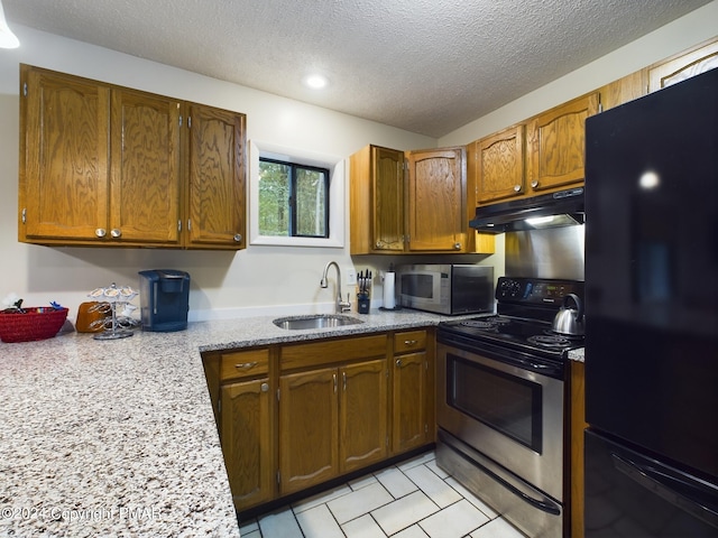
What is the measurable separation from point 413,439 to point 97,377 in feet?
5.65

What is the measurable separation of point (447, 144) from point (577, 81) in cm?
112

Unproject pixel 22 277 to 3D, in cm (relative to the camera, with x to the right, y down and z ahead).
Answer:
(-169, 4, 164)

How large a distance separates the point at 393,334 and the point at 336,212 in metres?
1.07

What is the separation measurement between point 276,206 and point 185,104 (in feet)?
2.81

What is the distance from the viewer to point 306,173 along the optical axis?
2533 mm

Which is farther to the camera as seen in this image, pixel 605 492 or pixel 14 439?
pixel 605 492

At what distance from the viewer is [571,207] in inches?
65.2

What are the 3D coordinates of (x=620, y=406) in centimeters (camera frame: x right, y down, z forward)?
(88, 46, 109)

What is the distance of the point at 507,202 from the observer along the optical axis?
2068 mm

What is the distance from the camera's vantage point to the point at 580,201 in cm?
161

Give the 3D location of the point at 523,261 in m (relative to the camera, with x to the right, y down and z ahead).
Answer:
(1.14, -0.05, 2.26)

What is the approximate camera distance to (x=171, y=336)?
1.60 m

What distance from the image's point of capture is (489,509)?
5.53 ft

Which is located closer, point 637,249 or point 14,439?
point 14,439

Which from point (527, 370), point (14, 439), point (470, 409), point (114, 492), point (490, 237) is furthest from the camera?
point (490, 237)

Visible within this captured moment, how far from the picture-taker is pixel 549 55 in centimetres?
187

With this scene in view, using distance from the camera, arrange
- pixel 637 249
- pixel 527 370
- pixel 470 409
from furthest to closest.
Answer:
pixel 470 409, pixel 527 370, pixel 637 249

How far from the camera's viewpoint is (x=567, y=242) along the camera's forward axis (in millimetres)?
2016

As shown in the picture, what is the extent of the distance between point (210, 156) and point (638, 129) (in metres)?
1.88

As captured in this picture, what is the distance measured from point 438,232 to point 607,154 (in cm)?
131

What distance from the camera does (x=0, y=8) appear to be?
34.8 inches

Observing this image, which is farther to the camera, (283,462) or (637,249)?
(283,462)
